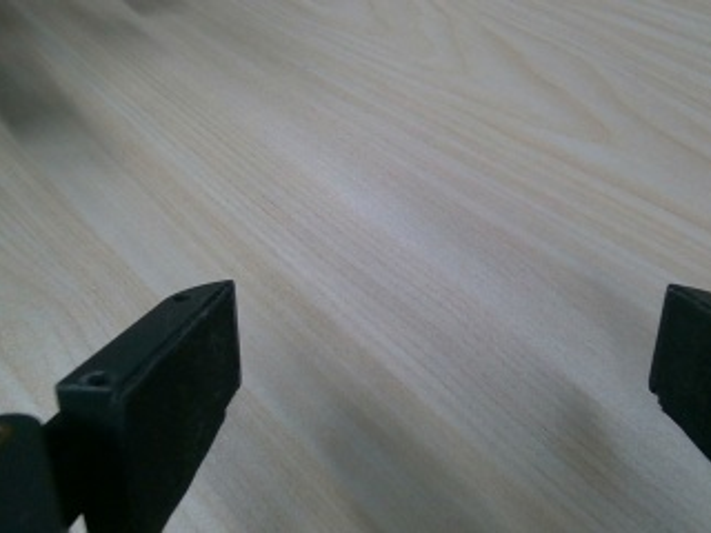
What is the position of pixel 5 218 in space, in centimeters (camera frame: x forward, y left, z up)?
(16.6, 11.3, 1.5)

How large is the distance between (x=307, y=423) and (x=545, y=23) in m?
0.169

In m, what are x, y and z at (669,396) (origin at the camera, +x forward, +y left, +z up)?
(0.083, -0.057, -0.024)

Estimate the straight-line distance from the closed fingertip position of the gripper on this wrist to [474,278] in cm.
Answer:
2.8

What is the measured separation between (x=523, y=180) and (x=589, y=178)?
0.82 inches

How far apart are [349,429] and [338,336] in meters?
0.025

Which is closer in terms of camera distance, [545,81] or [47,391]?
[47,391]

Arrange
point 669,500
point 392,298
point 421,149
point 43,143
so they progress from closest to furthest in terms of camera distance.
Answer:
point 669,500
point 392,298
point 421,149
point 43,143

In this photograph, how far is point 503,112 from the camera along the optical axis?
16.2cm

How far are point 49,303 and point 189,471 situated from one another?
0.097 meters

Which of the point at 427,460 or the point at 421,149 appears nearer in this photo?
the point at 427,460

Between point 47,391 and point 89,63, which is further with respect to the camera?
point 89,63

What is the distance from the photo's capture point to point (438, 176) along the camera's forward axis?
0.501 feet

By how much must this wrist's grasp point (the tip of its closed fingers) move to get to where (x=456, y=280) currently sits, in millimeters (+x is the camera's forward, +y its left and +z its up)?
(24, -10, 2)

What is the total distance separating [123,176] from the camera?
16.9cm

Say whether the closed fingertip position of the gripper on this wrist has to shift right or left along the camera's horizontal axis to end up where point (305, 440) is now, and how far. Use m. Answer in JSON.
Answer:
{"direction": "left", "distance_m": 0.031}

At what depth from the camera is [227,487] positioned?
118 millimetres

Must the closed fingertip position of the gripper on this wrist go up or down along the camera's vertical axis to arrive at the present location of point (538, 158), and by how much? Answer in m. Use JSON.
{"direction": "up", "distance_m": 0.041}

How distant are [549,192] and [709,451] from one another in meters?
0.089

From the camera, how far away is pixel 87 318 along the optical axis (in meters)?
0.145

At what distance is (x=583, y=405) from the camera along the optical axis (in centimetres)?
11.5

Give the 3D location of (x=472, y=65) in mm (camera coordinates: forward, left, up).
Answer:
(175, -43, 74)

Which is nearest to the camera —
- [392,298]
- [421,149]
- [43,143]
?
[392,298]

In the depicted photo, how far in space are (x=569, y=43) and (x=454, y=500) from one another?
16.3 cm

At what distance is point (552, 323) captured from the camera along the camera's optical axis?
126mm

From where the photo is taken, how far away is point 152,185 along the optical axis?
16.5 cm

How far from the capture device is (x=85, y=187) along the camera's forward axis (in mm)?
169
